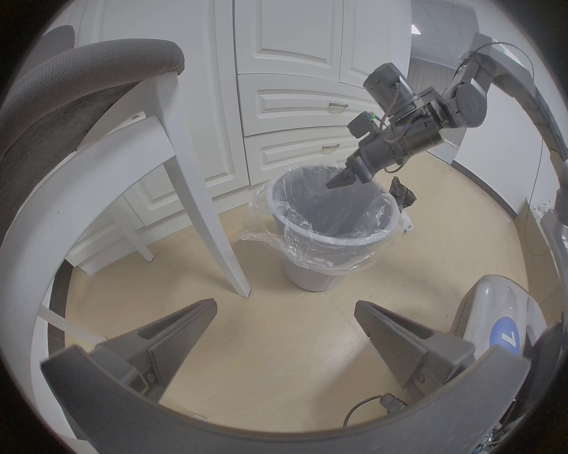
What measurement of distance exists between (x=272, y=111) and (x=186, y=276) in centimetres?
56.0

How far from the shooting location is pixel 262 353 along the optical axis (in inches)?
10.72

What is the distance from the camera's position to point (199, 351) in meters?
0.26

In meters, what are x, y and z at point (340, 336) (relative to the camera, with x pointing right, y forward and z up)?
(0.132, 0.293, -0.250)

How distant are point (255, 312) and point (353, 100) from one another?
852mm

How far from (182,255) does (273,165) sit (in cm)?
45.0

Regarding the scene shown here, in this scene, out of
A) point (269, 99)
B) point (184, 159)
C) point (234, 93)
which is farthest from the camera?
point (269, 99)

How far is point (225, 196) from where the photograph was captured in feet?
1.75

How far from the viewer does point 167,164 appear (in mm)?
116

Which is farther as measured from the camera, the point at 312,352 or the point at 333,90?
the point at 333,90

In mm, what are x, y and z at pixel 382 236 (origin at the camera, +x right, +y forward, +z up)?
(142, 196, -13)

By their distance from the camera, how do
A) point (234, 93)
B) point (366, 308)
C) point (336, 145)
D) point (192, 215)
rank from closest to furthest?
point (366, 308)
point (192, 215)
point (234, 93)
point (336, 145)

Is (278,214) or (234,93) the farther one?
(234,93)

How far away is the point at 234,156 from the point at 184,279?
1.327 ft

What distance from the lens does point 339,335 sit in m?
0.29

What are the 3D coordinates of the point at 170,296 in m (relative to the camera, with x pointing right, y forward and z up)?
(-0.316, 0.345, -0.191)

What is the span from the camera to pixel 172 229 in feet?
1.60

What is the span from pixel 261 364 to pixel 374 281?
1.164ft

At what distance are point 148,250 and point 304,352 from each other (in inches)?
21.50

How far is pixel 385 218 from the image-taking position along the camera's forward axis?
0.775 ft

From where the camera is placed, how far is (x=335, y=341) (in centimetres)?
28.5

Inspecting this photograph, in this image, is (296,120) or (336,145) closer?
(296,120)

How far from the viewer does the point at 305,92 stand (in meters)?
0.41
